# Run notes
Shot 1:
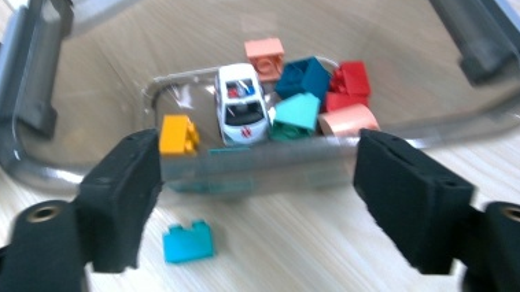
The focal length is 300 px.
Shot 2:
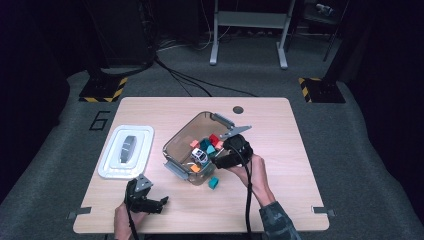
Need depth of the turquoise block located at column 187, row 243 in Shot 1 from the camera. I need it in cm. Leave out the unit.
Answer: 19.5
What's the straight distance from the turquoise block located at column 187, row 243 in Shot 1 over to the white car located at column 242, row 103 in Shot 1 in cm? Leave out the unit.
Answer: 10.7
